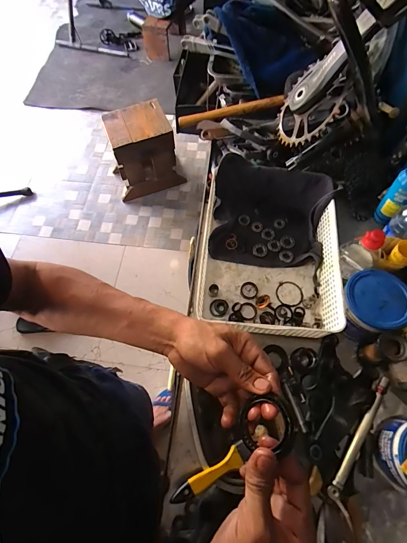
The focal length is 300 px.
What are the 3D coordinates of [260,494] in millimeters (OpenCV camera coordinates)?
(48, 190, 270)

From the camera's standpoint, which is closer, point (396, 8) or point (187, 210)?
point (396, 8)

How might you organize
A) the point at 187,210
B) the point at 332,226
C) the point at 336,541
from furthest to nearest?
the point at 187,210
the point at 332,226
the point at 336,541

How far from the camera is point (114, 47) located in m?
2.229

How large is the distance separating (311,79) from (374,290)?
34.4cm

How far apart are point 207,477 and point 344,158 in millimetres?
660

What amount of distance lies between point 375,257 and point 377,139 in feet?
1.101

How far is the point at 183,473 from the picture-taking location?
49.1cm

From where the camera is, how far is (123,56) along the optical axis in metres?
2.219

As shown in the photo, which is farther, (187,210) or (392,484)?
(187,210)

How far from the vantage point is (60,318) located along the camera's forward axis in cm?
39.8

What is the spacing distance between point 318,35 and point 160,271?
3.680ft

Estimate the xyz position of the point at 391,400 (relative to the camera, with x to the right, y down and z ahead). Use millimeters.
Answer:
(318, 217, 534)

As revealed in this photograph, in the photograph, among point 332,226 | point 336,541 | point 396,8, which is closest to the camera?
point 396,8

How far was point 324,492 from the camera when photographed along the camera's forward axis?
473mm

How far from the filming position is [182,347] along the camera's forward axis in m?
0.345

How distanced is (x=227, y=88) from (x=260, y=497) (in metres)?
0.862

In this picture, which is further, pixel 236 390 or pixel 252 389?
pixel 236 390

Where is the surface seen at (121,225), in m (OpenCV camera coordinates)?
(-0.454, -0.255, 1.641)

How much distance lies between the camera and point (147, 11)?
6.979ft

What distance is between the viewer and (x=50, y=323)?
404 millimetres

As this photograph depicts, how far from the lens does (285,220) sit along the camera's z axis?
66.3cm

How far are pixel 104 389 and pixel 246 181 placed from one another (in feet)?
1.614
